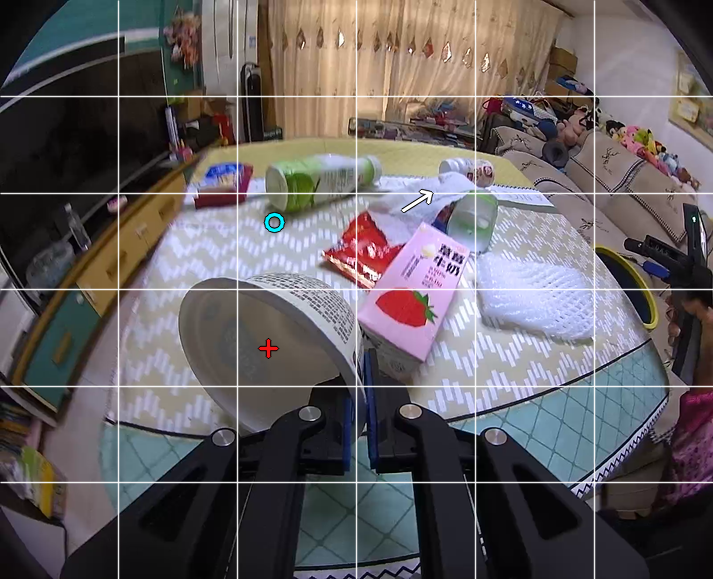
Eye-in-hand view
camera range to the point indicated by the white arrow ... 297 mm
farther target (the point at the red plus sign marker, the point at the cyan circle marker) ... the point at the cyan circle marker
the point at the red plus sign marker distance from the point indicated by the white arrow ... 261 mm
